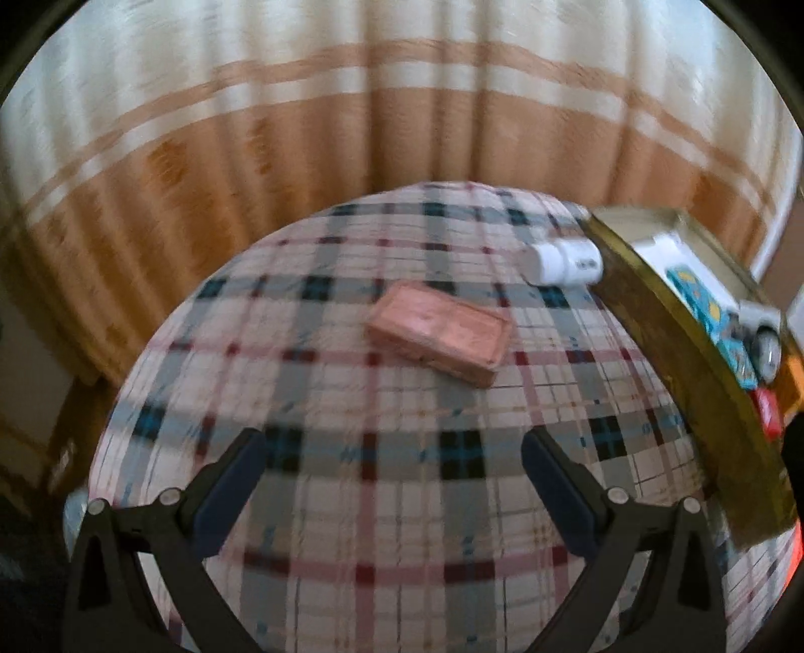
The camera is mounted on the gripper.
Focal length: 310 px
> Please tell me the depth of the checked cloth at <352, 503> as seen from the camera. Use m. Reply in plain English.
From where the picture was taken, the checked cloth at <352, 503> is about 0.116 meters away.
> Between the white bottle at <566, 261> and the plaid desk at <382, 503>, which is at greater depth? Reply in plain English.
Between the plaid desk at <382, 503> and the white bottle at <566, 261>, the one that lies farther from the camera is the white bottle.
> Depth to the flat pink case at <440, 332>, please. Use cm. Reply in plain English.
The camera sees the flat pink case at <440, 332> at a depth of 15.4 centimeters.
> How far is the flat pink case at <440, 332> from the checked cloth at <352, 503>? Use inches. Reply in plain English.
The direct distance between the flat pink case at <440, 332> and the checked cloth at <352, 503> works out to 3.6 inches.
